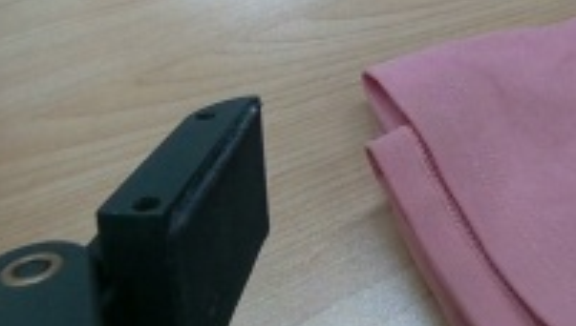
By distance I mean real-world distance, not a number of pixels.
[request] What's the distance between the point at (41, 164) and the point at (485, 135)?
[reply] 5.4 inches
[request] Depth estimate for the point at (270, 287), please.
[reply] 6.9 inches
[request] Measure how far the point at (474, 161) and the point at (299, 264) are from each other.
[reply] 2.2 inches
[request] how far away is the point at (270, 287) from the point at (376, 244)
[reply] 1.2 inches
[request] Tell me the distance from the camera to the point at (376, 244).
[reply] 7.0 inches
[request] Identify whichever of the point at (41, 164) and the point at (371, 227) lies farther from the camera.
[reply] the point at (41, 164)
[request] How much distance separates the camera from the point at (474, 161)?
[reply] 6.3 inches
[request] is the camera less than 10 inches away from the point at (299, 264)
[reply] yep
